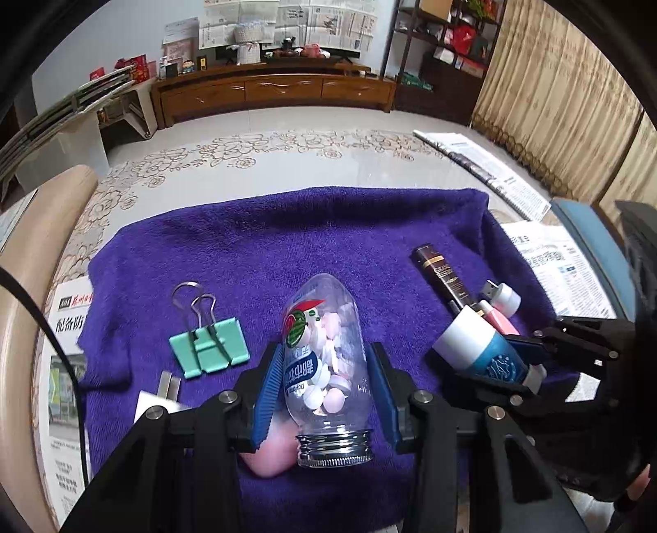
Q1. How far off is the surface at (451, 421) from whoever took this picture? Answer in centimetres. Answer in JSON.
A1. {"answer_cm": 6.2}

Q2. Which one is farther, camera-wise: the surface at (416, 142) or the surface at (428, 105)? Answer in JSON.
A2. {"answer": "surface at (428, 105)"}

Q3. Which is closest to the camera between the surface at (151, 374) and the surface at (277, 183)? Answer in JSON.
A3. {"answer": "surface at (151, 374)"}

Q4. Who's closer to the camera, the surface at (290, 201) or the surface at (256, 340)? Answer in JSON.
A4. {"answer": "surface at (256, 340)"}

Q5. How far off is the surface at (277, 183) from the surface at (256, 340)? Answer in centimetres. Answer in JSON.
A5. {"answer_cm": 17.2}

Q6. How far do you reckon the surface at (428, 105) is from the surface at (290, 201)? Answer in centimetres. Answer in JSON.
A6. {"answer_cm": 245.2}

